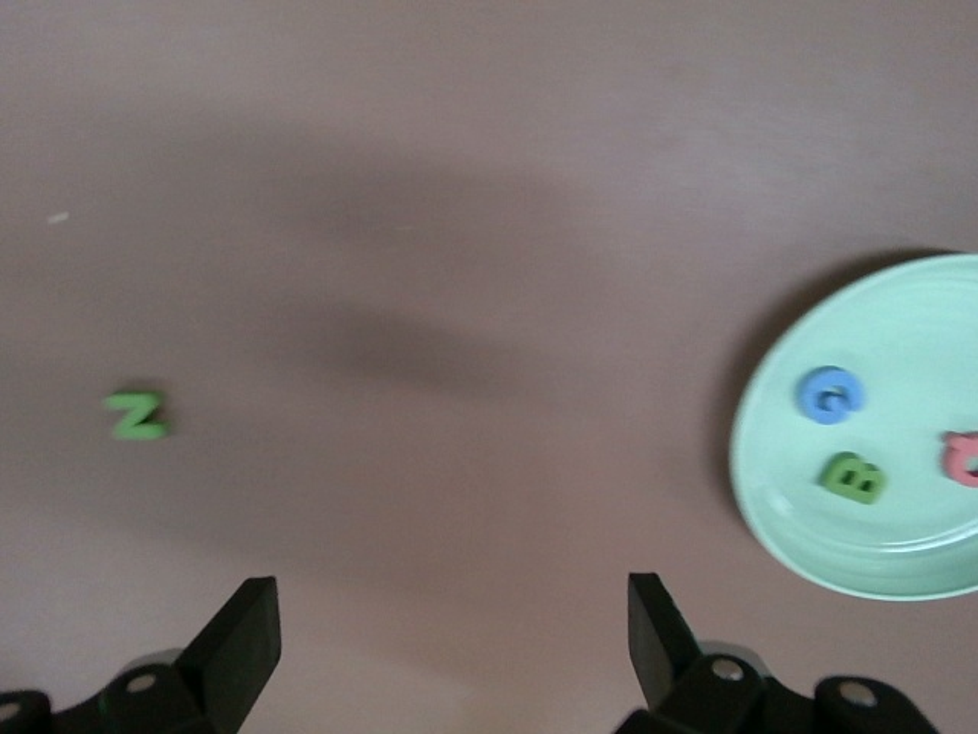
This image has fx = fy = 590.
Operator: Robot, how far are your fingertips from the blue letter near column 830, row 396 (centimeters)?
Robot: 25.6 centimeters away.
